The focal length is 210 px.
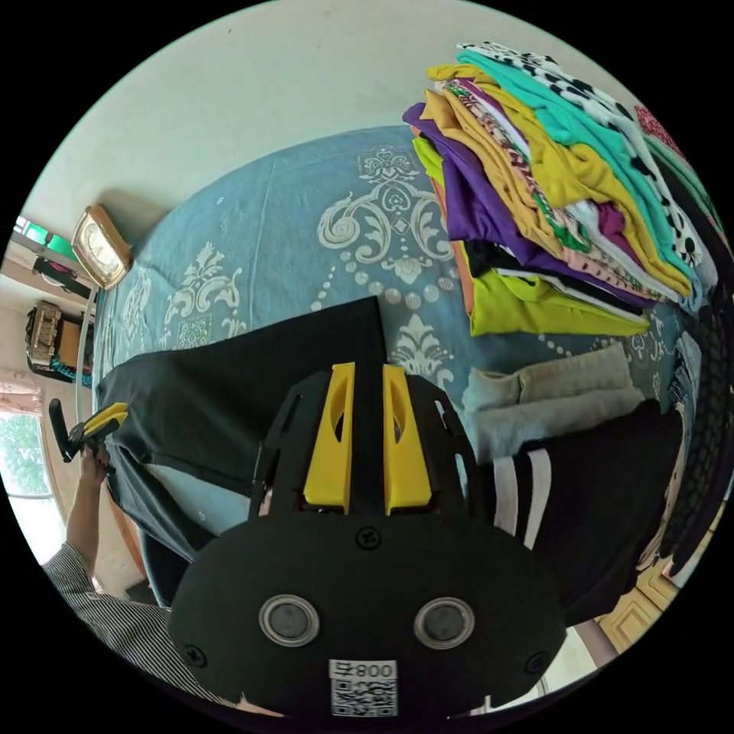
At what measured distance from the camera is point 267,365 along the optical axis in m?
0.25

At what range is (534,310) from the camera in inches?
6.39

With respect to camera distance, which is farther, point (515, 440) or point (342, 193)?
point (342, 193)

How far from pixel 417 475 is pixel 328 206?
346 mm

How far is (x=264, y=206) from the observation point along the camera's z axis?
0.912 ft

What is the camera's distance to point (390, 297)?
0.23 meters

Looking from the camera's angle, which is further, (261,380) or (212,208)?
(212,208)

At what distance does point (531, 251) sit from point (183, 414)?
476mm

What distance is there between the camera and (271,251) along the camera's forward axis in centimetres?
26.6

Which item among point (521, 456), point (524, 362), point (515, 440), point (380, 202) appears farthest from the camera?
point (380, 202)

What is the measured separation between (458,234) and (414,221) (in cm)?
14.2

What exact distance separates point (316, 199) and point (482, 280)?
0.28 m

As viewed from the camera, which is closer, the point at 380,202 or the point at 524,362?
the point at 524,362

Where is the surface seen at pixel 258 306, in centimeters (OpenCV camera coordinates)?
(-15.1, -9.2, 26.2)

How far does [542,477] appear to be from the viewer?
0.09 m

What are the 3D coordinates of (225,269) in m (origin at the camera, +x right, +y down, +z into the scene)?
(-0.238, -0.172, 0.282)

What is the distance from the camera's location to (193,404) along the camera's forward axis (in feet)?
0.87

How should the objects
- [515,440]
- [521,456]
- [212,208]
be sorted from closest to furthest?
1. [521,456]
2. [515,440]
3. [212,208]

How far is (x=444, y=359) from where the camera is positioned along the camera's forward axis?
212 mm

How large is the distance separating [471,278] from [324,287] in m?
0.17

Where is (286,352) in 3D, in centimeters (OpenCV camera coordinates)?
(-10.0, -2.5, 24.5)

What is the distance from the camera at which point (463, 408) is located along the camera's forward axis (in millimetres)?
204

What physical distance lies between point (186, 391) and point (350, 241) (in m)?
0.34
